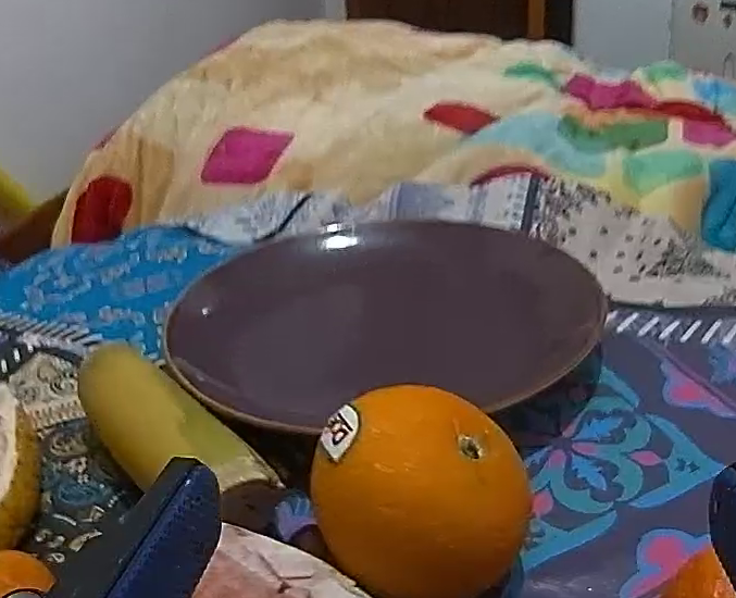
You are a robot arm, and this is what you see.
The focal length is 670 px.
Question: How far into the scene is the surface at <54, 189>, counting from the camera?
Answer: Looks like 59.8 inches.

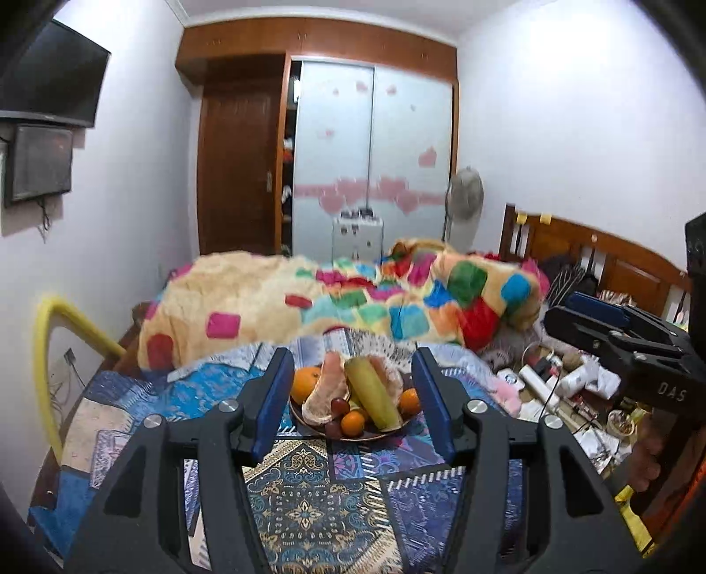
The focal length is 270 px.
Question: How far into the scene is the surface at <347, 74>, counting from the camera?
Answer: Looks like 69.0 inches.

